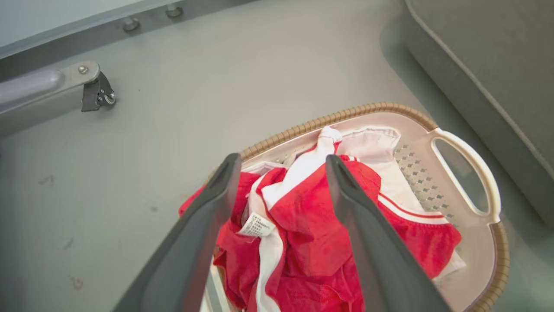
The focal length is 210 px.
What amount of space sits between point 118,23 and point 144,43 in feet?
0.301

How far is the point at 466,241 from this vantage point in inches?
9.11

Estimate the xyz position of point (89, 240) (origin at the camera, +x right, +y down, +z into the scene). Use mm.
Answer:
(-304, 147, 320)

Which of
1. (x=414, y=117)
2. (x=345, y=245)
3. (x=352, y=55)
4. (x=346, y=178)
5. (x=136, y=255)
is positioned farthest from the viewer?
(x=352, y=55)

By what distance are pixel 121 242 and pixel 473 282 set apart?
1.541ft

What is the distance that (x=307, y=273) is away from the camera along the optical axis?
19.8 centimetres

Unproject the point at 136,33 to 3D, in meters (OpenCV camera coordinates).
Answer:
(-0.326, -0.268, 0.466)

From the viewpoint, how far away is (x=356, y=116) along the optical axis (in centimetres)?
25.3

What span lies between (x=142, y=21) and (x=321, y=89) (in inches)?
17.88

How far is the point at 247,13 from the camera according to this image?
0.502 metres

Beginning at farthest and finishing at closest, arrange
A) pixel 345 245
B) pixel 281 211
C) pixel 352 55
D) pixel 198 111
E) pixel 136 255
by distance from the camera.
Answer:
1. pixel 352 55
2. pixel 198 111
3. pixel 136 255
4. pixel 345 245
5. pixel 281 211

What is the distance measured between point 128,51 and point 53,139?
0.762ft

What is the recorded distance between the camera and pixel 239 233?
19.2 centimetres

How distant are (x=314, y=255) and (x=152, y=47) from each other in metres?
0.524

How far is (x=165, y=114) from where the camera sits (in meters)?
0.401

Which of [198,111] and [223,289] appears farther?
[198,111]

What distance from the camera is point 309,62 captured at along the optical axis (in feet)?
1.503

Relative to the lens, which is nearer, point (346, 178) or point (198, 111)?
point (346, 178)

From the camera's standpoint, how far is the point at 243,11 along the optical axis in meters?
0.505

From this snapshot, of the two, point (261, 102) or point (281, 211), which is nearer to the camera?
point (281, 211)

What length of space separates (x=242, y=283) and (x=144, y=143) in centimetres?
31.3

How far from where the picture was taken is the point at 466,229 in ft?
0.765

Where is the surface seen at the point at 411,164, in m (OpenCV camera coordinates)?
(0.186, 0.021, 0.288)
